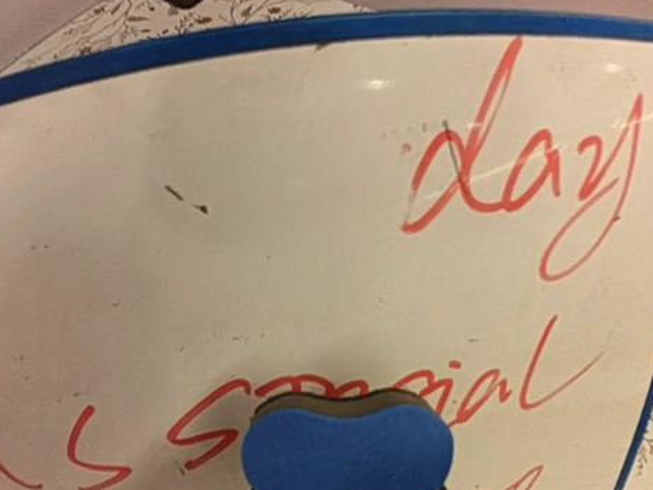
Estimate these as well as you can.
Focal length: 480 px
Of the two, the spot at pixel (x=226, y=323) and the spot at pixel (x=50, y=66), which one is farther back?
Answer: That's the spot at pixel (x=226, y=323).
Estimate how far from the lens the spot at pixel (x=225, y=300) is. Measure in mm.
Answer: Around 106mm.
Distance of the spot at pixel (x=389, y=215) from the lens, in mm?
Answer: Looks like 105mm.
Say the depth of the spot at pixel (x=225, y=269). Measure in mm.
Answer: About 104mm from the camera.
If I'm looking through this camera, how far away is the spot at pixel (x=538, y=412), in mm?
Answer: Depth: 134mm.
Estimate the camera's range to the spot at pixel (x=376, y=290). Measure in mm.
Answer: 111mm, roughly.
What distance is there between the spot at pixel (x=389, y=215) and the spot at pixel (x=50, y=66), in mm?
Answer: It's about 79mm.
